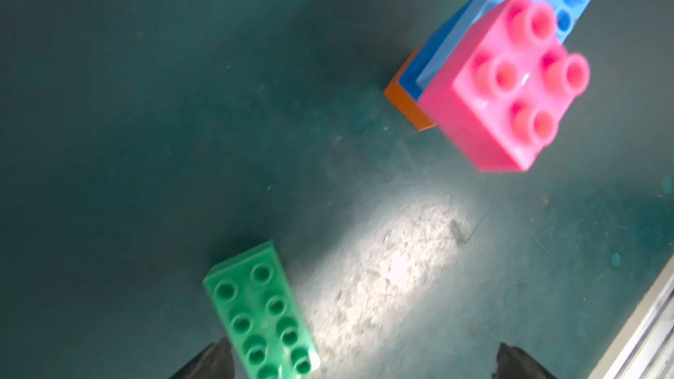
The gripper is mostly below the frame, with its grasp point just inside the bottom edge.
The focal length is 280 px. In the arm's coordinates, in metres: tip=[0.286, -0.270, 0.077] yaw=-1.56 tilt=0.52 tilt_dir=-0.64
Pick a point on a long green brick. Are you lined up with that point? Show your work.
Long green brick: at (246, 285)
Going straight down, the gripper lands at: (328, 296)
Error right in the image ~ -0.040 m
Error up in the image ~ 0.017 m
Image right, in the arm's axes = (cos(yaw), sin(yaw)) = (cos(-1.56), sin(-1.56)) = (0.011, -1.000)
Image up, in the arm's axes = (-sin(yaw), cos(yaw)) = (1.000, 0.011)
Move = error right * image right + error up * image up = -0.040 * (0.011, -1.000) + 0.017 * (1.000, 0.011) = (0.017, 0.040) m
Target = tip + move = (0.286, -0.270) + (0.017, 0.040) = (0.303, -0.230) m
Distance to move = sqrt(0.017**2 + 0.040**2) = 0.043 m
Lined up (within 0.02 m)? 0.043 >= 0.02, so no
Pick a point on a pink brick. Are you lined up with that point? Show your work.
Pink brick: at (505, 87)
Going straight down, the gripper lands at: (328, 296)
Error right in the image ~ 0.027 m
Error up in the image ~ 0.081 m
Image right, in the arm's axes = (cos(yaw), sin(yaw)) = (cos(-1.56), sin(-1.56)) = (0.011, -1.000)
Image up, in the arm's axes = (-sin(yaw), cos(yaw)) = (1.000, 0.011)
Move = error right * image right + error up * image up = 0.027 * (0.011, -1.000) + 0.081 * (1.000, 0.011) = (0.081, -0.026) m
Target = tip + move = (0.286, -0.270) + (0.081, -0.026) = (0.367, -0.296) m
Distance to move = sqrt(0.081**2 + (-0.026)**2) = 0.085 m
Lined up (within 0.02 m)? 0.085 >= 0.02, so no
